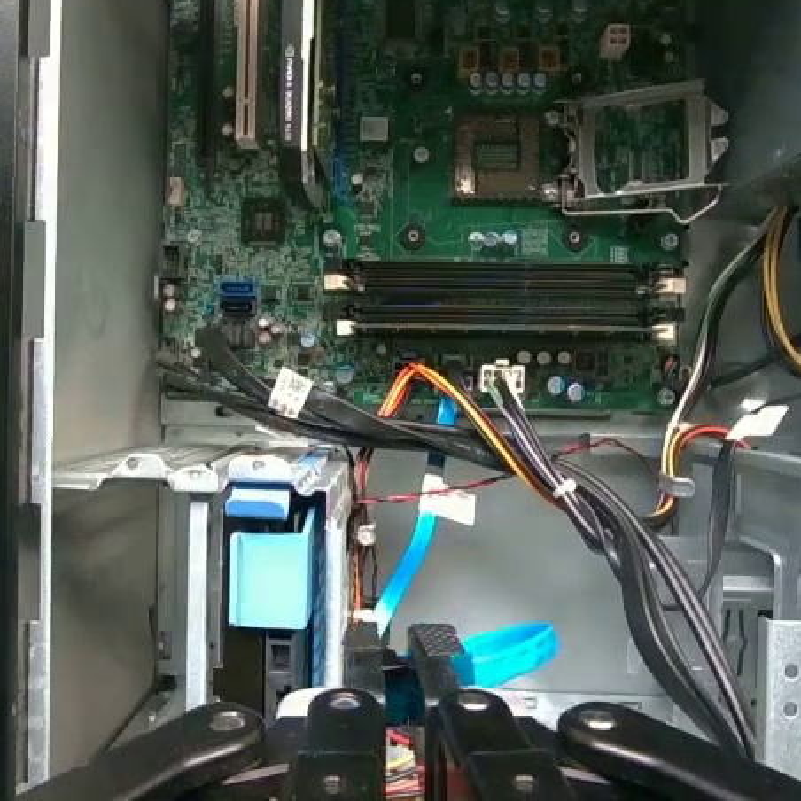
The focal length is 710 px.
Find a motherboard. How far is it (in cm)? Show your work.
Position in the image: (461, 146)
Opposite edges: (169, 181), (706, 181)
Apparent size = 706 - 169 = 537 px
True size: about 24.2 cm
Distance from the camera = focal length * true size / apparent size = 710 * 24.2 / 537 = 32.0 cm
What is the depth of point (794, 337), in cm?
32.7
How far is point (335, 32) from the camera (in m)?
0.312
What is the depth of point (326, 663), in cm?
20.7
